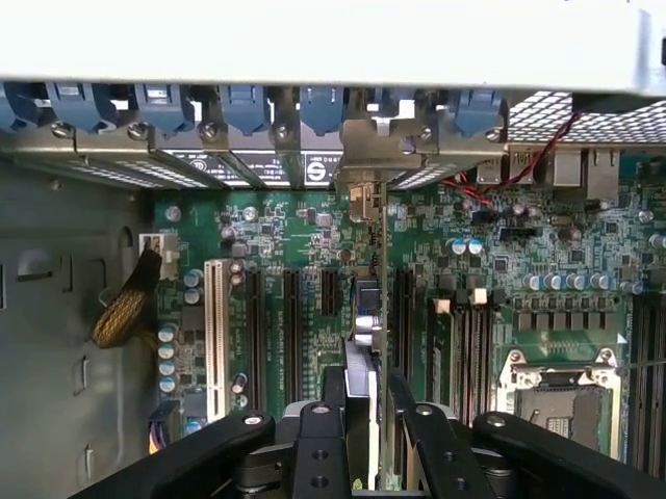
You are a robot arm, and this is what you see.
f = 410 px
the gpu @ (362,364) depth from viewpoint:
143 mm.
viewer distance to the surface at (497,431):
97 mm.
depth of the surface at (122,376):
200 mm.
range to the surface at (32,271):
137 mm.
the surface at (557,284) distance from viewpoint:
228 mm.
